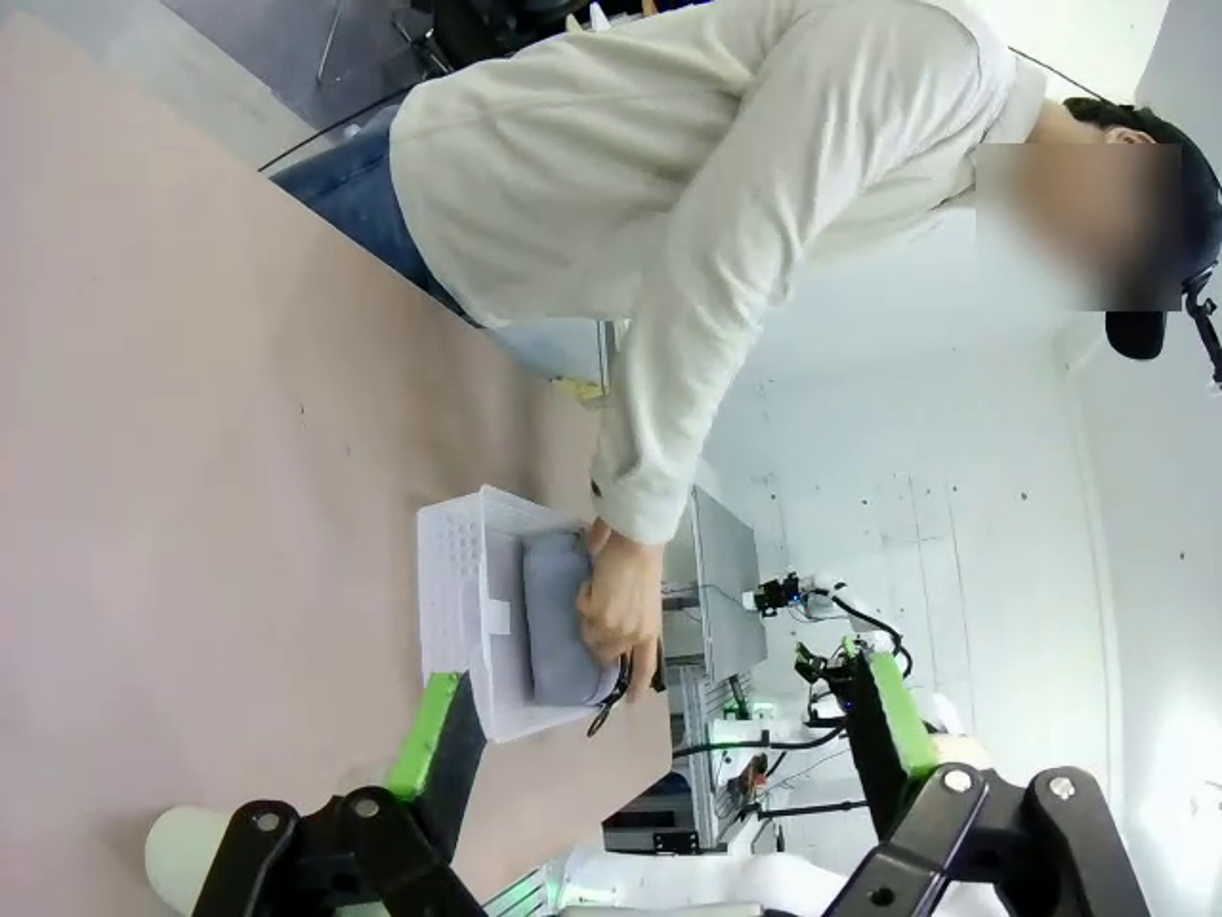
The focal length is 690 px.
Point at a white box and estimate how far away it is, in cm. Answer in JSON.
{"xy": [468, 535], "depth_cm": 56.4}
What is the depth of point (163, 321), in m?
0.36
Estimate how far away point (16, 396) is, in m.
0.26
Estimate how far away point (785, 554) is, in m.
3.46
